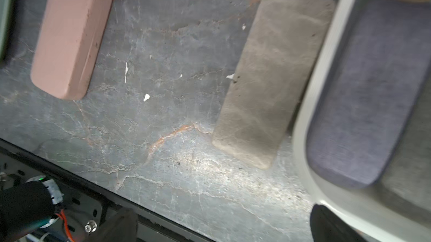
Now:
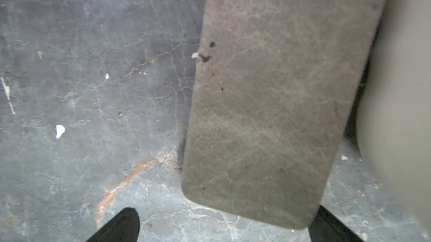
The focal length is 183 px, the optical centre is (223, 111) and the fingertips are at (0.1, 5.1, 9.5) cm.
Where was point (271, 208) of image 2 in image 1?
[251, 154]
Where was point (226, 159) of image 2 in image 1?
[235, 127]
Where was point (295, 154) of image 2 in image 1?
[266, 130]
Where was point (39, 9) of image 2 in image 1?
[158, 36]
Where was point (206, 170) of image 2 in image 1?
[225, 131]
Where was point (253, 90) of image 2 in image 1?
[252, 99]
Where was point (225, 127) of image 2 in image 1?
[237, 112]
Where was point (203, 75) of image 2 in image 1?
[232, 88]
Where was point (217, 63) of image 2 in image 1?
[239, 84]
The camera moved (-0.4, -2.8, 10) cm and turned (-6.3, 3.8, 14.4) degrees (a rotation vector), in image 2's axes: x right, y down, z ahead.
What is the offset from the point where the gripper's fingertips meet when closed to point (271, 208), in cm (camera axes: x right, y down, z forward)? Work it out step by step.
Match in image 1: (251, 154)
Lens distortion: small
Corrected for the turn = (251, 154) rotated by (6.3, -3.8, -14.4) degrees = (245, 127)
Disparity in y = 127 - 208 = -81 px
Pixels from centre = 127 - 111 = 16 px
Depth = (focal length × move down - pixels from centre × move ahead) / disparity = (183 × (-2.8) - 16 × 10) / (-81) = (-512.4 - 160) / (-81) = -672.4 / (-81) = 8.3 cm
Right of the camera ≈ 2.2 cm
Down from the camera ≈ 4.1 cm
Offset = (right, down, depth) - fingertips = (2.2, 4.1, 8.3) - (0.1, 5.1, 9.5) = (2.1, -1.0, -1.2) cm
Between the fingers? maybe
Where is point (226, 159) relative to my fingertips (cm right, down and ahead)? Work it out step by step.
Match in image 1: (235, 127)
Lens distortion: small
Corrected for the turn = (235, 127) rotated by (6.3, -3.8, -14.4) degrees = (224, 105)
Disparity in y = 105 - 159 = -54 px
Pixels from centre = 105 - 111 = -6 px
Depth = (focal length × move down - pixels from centre × move ahead) / disparity = (183 × (-2.8) - (-6) × 10) / (-54) = (-512.4 - (-60)) / (-54) = -452.4 / (-54) = 8.4 cm
Right of the camera ≈ 0.1 cm
Down from the camera ≈ 2.0 cm
Offset = (right, down, depth) - fingertips = (0.1, 2.0, 8.4) - (0.1, 5.1, 9.5) = (0.0, -3.1, -1.1) cm
Between the fingers? no
